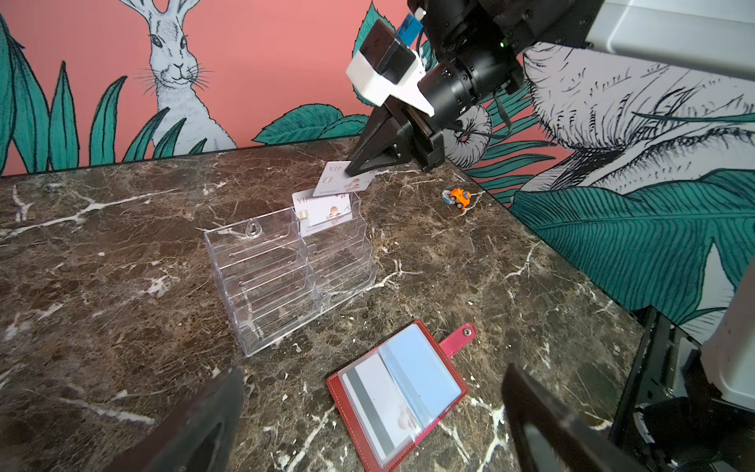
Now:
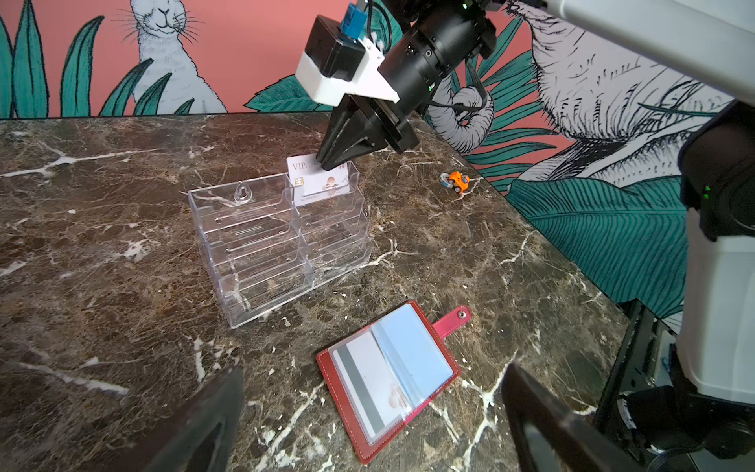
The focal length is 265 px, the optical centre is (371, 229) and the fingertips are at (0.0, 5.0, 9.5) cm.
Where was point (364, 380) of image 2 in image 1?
[374, 403]
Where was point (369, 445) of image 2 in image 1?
[380, 467]
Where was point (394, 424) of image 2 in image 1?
[405, 445]
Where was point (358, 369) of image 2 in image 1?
[367, 391]
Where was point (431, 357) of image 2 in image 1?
[438, 377]
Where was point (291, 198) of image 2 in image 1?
[297, 229]
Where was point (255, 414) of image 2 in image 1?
[270, 440]
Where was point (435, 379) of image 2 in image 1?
[443, 398]
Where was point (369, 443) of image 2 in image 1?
[380, 466]
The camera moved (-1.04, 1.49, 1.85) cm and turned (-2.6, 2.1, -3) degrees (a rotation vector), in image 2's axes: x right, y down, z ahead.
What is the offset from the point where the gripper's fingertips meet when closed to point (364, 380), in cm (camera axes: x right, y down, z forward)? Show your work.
Match in image 1: (374, 403)
Lens distortion: small
With the camera's turn undone = (374, 403) rotated by (2.6, -2.1, 3) degrees = (356, 386)
Parallax in x = 356 - 364 = -8 px, too small to triangulate
Depth ≈ 29.0 cm
Right of the camera ≈ -0.7 cm
Down from the camera ≈ 15.6 cm
From the fingertips = (right, down, depth) - fingertips = (-0.7, 15.6, 29.0) - (0.0, 5.0, 9.5) = (-0.7, 10.6, 19.5) cm
Would the fingertips close on that exact spot? no
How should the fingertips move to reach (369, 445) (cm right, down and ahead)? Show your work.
Match in image 1: (380, 467)
Lens distortion: small, but non-square pixels can throw off triangulation
Depth ≈ 25.7 cm
Right of the camera ≈ -0.2 cm
Down from the camera ≈ 19.7 cm
From the fingertips = (right, down, depth) - fingertips = (-0.2, 19.7, 25.7) - (0.0, 5.0, 9.5) = (-0.2, 14.7, 16.2) cm
Would the fingertips close on that exact spot? no
